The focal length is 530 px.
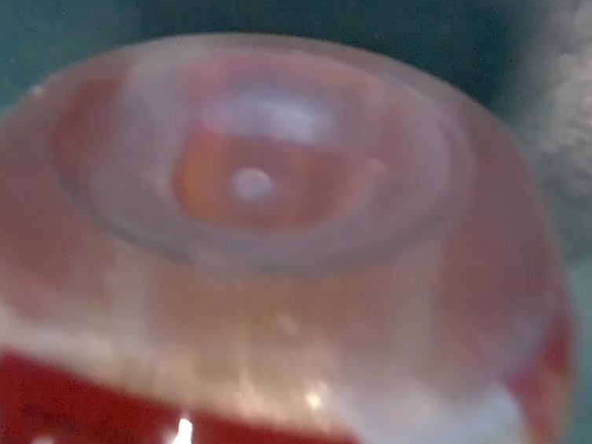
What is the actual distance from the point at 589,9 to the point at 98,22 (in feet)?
0.269

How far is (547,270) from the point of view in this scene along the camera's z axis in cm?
10.7

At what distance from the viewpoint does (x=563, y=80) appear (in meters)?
0.088

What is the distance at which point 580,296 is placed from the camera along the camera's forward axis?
111mm

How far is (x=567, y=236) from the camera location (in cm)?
10.4

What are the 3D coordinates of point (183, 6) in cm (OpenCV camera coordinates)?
(-2.0, -3.6, 8.9)

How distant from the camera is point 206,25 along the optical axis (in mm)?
91

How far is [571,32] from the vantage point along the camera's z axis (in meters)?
0.083

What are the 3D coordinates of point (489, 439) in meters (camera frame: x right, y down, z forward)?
(0.029, 0.031, 0.092)

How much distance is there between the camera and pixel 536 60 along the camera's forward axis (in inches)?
3.41

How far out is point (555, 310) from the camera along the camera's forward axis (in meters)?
0.112

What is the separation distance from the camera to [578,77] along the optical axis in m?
0.087

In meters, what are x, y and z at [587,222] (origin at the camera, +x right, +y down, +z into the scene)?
(0.051, -0.001, 0.102)
